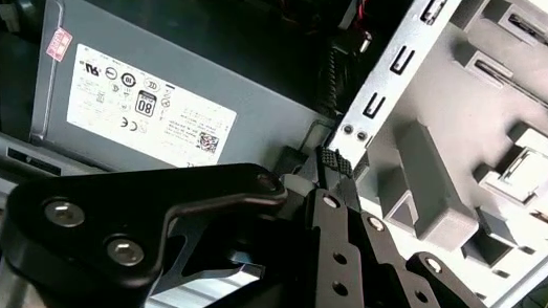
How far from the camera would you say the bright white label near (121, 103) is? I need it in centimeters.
20.2 cm
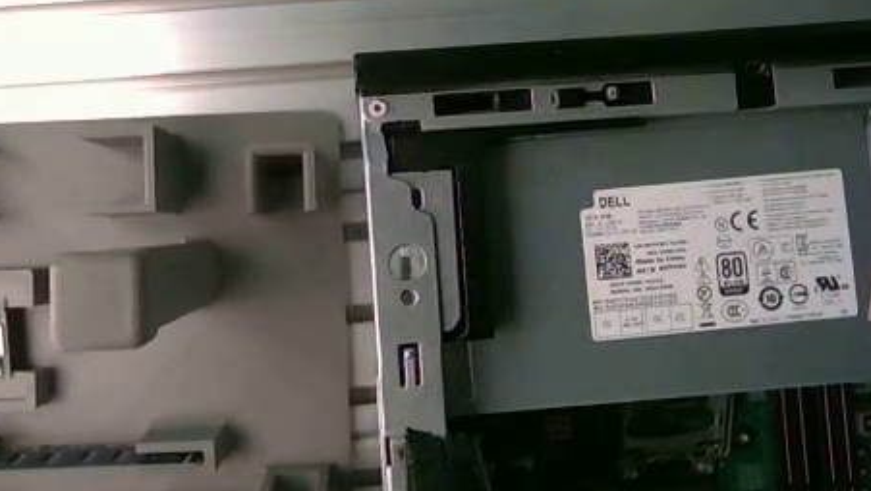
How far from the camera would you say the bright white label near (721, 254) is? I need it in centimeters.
21.8 cm
